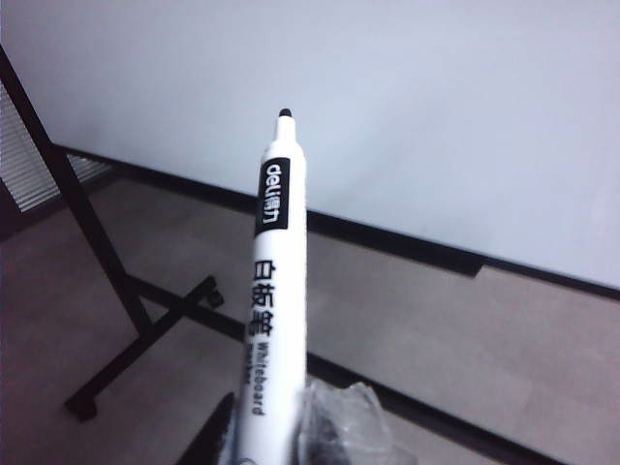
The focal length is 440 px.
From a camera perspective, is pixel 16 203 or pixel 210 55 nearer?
pixel 210 55

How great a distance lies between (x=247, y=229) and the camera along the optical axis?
71.72 inches

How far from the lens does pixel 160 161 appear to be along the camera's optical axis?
0.72 m

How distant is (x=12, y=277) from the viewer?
174.8cm

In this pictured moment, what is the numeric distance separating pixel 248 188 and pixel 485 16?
0.39m

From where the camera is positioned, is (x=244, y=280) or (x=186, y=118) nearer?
(x=186, y=118)

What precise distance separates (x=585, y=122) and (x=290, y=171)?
1.060 ft

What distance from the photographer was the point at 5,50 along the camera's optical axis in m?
0.80

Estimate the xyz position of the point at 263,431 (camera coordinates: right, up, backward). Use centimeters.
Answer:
(-1.0, -3.8, -8.3)

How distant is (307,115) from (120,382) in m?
1.09

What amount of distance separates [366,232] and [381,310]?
87.5cm

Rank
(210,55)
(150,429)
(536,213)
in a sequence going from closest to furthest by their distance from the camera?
(536,213) < (210,55) < (150,429)

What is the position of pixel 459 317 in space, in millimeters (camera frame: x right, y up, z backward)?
(425, -254, -1304)

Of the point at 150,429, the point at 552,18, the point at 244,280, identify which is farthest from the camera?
the point at 244,280

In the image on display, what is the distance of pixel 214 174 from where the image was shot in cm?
66.2

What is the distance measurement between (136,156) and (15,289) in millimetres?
1293

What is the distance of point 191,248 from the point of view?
1.77 m

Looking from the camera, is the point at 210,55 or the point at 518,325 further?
the point at 518,325

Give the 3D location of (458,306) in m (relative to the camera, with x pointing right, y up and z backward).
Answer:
(0.433, -0.229, -1.336)

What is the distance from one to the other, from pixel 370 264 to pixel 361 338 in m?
0.33

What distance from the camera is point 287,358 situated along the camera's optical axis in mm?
92

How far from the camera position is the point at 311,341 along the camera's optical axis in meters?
1.31

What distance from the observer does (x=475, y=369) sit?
1.16 meters
